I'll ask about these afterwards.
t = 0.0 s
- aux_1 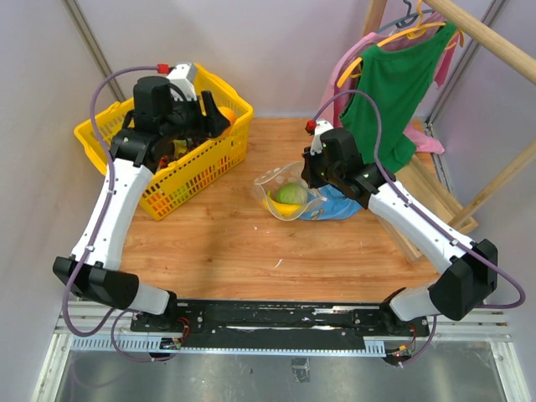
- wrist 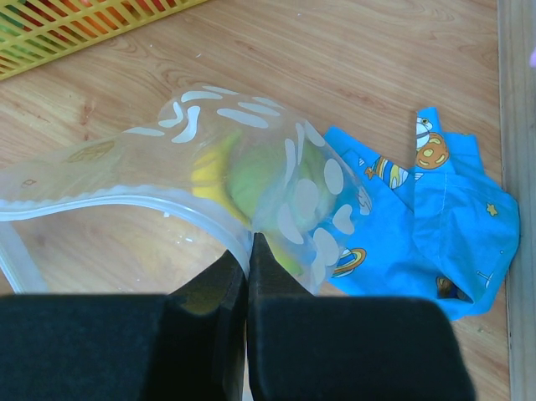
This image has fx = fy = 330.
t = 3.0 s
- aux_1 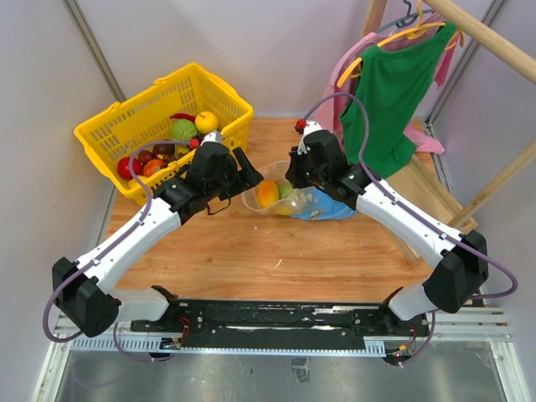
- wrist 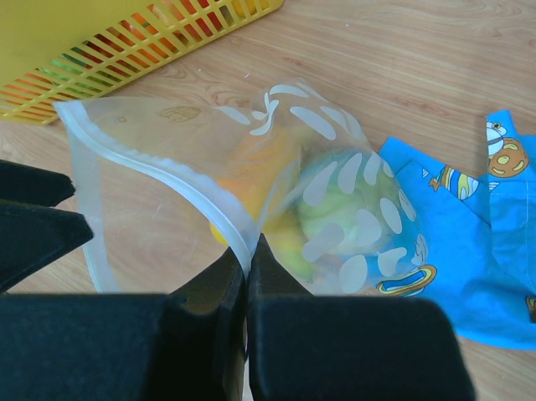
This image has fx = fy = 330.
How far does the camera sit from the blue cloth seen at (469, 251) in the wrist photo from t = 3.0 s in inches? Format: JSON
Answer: {"value_in": 12.0}
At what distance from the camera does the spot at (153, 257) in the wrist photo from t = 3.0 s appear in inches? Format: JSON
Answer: {"value_in": 16.1}
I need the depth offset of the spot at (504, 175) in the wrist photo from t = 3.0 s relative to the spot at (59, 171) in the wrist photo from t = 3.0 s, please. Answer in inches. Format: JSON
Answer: {"value_in": -7.0}
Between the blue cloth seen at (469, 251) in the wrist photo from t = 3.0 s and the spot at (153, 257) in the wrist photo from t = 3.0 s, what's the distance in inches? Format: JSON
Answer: {"value_in": 13.8}
